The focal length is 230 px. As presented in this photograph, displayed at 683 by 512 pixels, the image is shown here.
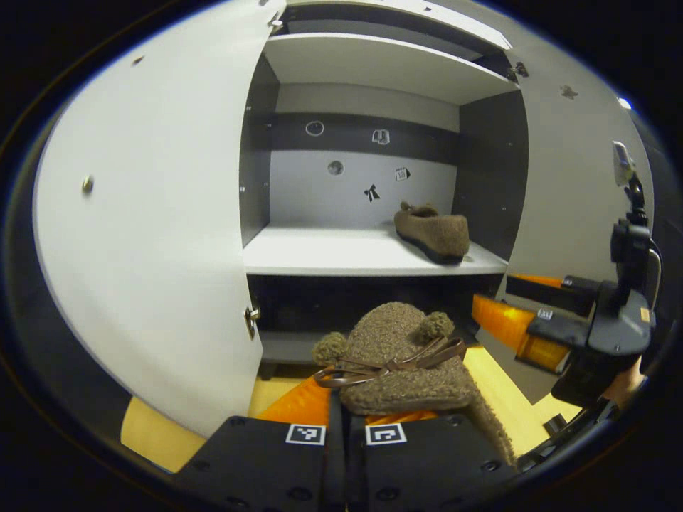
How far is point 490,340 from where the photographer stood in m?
0.38

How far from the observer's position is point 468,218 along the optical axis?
0.53 meters

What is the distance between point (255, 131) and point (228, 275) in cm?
32.6

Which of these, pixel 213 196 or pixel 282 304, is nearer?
pixel 213 196

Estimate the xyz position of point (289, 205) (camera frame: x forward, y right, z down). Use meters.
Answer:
(0.572, -0.137, -0.149)

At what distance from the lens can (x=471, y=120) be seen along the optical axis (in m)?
0.44

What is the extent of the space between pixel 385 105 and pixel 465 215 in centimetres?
40.2

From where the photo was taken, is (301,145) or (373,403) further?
(301,145)

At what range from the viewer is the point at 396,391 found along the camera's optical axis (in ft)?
0.30

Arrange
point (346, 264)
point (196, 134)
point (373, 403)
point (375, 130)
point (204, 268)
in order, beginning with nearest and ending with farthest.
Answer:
point (373, 403)
point (196, 134)
point (204, 268)
point (346, 264)
point (375, 130)

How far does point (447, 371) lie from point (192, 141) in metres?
0.27

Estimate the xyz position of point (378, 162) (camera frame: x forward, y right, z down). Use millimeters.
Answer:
(541, 94, -276)

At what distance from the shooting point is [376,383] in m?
0.10

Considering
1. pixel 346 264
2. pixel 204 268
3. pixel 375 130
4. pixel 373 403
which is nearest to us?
pixel 373 403

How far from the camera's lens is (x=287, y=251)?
0.38 metres

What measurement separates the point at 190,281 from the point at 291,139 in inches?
19.36

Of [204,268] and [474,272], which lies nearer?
[204,268]

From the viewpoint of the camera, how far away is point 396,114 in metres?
0.49

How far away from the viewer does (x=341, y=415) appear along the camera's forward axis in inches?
3.30

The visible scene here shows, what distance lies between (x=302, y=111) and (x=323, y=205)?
0.984ft

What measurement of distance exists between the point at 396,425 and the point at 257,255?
0.33 m

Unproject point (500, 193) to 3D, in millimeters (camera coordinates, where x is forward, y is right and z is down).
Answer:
(393, 346, -156)

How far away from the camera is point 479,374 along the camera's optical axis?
442 millimetres
